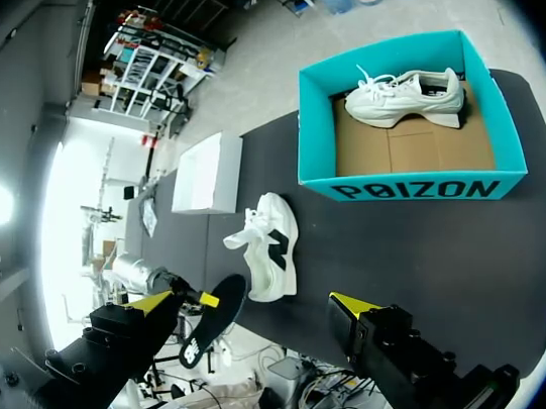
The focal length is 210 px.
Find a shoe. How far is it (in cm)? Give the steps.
Position in the image: (266, 241)
Edge pixels: (250, 209), (290, 295)
Size in pixels = √((290 - 250)² + (295 - 209)²) = 95 px
Real size ≈ 25.1 cm
Distance from the camera = focal length · real size / size in pixels = 210 · 25.1 / 95 = 55.5 cm
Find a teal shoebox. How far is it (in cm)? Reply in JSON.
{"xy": [413, 185], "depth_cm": 26.1}
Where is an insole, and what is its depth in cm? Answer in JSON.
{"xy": [212, 318], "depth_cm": 44.7}
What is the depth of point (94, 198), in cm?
355.5
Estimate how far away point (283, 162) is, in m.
0.619
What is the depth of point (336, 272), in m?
0.460
